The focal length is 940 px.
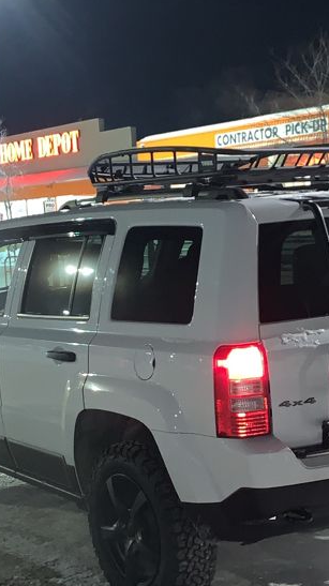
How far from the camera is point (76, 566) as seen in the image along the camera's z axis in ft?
16.3

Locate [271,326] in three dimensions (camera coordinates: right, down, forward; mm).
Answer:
(432, 135, 3795)

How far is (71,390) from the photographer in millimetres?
4610

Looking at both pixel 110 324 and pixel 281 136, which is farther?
pixel 281 136

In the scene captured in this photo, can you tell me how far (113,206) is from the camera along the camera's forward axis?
4.80m

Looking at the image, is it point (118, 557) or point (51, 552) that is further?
point (51, 552)

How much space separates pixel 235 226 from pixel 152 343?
0.63 metres

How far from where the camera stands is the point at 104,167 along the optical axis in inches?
235

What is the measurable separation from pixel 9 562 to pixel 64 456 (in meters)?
0.78

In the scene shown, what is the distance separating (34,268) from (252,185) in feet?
4.49

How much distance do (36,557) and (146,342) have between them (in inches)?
66.9

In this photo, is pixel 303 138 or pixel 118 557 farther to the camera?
pixel 303 138

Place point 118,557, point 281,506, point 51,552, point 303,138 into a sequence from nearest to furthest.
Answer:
point 281,506 → point 118,557 → point 51,552 → point 303,138

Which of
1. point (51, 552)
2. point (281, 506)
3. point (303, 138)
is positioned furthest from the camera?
point (303, 138)

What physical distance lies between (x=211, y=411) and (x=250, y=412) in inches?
6.2

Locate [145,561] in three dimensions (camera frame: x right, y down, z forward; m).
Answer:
(-0.09, 1.22, 4.22)

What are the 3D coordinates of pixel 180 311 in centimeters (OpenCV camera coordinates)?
(7, 8, 404)

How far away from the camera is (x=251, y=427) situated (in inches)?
147

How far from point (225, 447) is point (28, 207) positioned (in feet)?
186

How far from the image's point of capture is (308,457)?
3782 millimetres

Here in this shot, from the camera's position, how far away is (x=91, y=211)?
15.8ft

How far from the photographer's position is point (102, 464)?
14.3ft

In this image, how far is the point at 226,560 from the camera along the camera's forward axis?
494 cm
